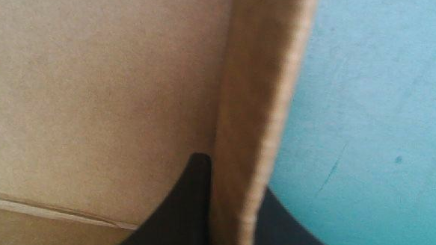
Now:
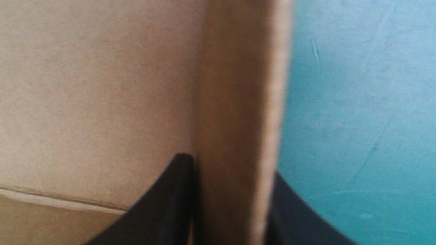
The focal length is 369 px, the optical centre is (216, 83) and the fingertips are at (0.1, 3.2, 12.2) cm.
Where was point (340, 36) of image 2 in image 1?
[308, 80]
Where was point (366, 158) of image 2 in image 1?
[328, 175]
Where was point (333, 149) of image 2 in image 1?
[303, 167]
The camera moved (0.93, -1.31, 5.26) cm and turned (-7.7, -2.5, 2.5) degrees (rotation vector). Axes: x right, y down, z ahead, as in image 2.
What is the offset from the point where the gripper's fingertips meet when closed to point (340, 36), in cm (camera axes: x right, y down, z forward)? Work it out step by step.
Match in image 1: (308, 80)
Lens distortion: small
With the camera's turn undone = (308, 80) rotated by (7.7, 2.5, -2.5) degrees = (325, 25)
Parallax in x = 325 - 340 = -15 px
Pixels from centre = 325 - 216 = 109 px
Depth = (focal length × move right - pixels from centre × move ahead) / parallax = (369 × 0.93 - 109 × 5.26) / (-15) = (343.17 - 573.34) / (-15) = -230.17 / (-15) = 15.3 cm
Right of the camera = (x - centre x) × depth / focal length = (340 - 216) × 15.3 / 369 = 5.1 cm
Down from the camera = (y - centre y) × depth / focal length = (36 - 83) × 15.3 / 369 = -1.9 cm
From the fingertips = (right, down, depth) - fingertips = (5.1, -1.9, 15.3) - (0.1, 3.2, 12.2) = (5.0, -5.1, 3.1) cm
Between the fingers? no
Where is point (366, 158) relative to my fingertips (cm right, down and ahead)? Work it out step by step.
Match in image 1: (328, 175)
Lens distortion: small
With the camera's turn undone = (328, 175) rotated by (7.7, 2.5, -2.5) degrees = (346, 119)
Parallax in y = 119 - 158 = -39 px
Pixels from centre = 119 - 83 = 36 px
Depth = (focal length × move down - pixels from centre × move ahead) / parallax = (369 × (-1.31) - 36 × 5.26) / (-39) = (-483.39 - 189.36) / (-39) = -672.75 / (-39) = 17.2 cm
Right of the camera = (x - centre x) × depth / focal length = (366 - 216) × 17.2 / 369 = 7.0 cm
Down from the camera = (y - centre y) × depth / focal length = (158 - 83) × 17.2 / 369 = 3.5 cm
From the fingertips = (right, down, depth) - fingertips = (7.0, 3.5, 17.2) - (0.1, 3.2, 12.2) = (6.9, 0.3, 5.0) cm
Between the fingers? no
